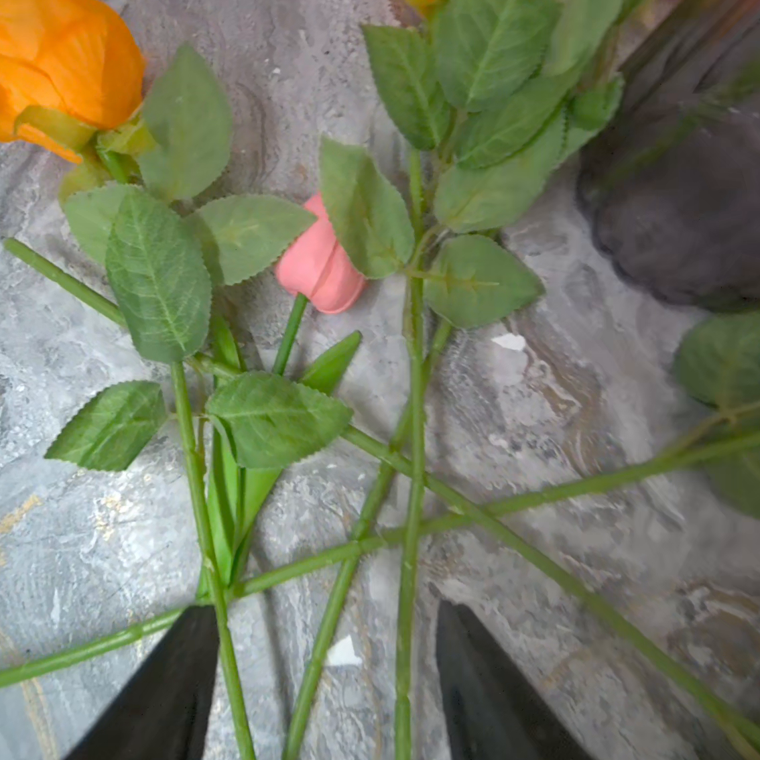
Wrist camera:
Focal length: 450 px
Query: How far should you strafe to line up with the green stem at [175, 370]? No need to be exact. Don't use digits.
Result: left by six centimetres
Query: How far should you strafe to line up with the orange rose at [54, 49]? No need to be exact. Don't use digits.
Result: left by ten centimetres
Query: How far should the end effector advance along its axis to be level with the orange rose at [54, 49]? No need to be exact. Don't use digits.
Result: thirteen centimetres
Query: How far are the fingers' ends from the small pink tulip? No need to be exact. Don't use digits.
Result: eleven centimetres
Query: From what the wrist cam shows, up or down to be dead-on the green stem at [175, 370]?
Result: up
Query: wrist cam: the orange rose at [54, 49] above or below the jaws' center line, how far
No need to be exact. Don't use digits.
Result: up by eleven centimetres
Query: Determine the axial distance between the fingertips and the green stem at [175, 370]. No need to be exact. Don't use digits.
Result: nine centimetres
